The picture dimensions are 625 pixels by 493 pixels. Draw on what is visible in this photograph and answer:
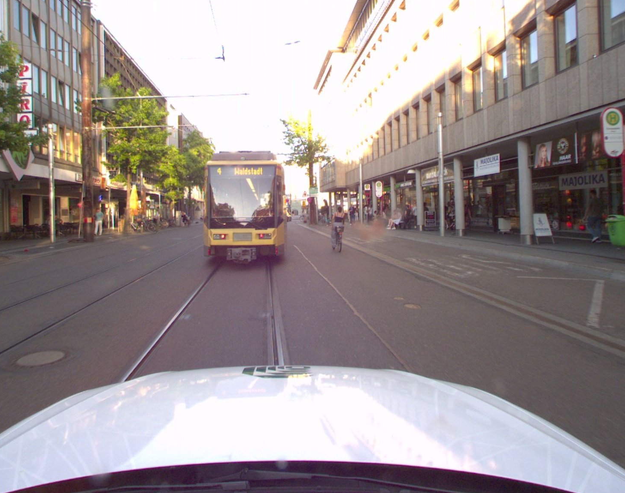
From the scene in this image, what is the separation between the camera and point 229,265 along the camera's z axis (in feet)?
38.9

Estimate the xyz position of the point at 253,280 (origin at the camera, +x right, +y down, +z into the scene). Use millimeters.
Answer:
(-1351, 727, 9254)

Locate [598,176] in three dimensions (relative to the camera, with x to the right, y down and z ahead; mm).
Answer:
(10551, -2652, 16589)

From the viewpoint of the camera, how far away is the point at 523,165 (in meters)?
15.5

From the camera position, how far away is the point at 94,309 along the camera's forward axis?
6.62 metres

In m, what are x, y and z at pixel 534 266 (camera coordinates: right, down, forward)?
(5.42, 0.44, 11.07)

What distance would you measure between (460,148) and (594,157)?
23.9 ft

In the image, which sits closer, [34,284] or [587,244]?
[34,284]

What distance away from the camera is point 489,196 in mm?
26108

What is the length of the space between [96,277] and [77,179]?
1626 centimetres

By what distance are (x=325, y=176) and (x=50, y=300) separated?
5010cm

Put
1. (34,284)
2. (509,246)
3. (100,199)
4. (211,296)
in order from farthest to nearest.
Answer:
(100,199) > (509,246) > (34,284) > (211,296)

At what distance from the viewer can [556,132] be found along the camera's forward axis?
14874mm

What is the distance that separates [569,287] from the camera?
8454 mm

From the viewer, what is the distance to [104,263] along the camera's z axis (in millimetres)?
12924

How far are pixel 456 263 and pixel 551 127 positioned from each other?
5.89m

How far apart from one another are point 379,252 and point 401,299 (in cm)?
842

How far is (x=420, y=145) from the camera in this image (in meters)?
24.0

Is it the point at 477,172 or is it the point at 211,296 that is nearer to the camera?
the point at 211,296

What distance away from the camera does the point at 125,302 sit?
7.13 m

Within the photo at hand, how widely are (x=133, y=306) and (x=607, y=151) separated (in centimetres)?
1097

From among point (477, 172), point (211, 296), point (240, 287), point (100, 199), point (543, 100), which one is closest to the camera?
point (211, 296)

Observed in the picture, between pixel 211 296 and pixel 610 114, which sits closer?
pixel 211 296
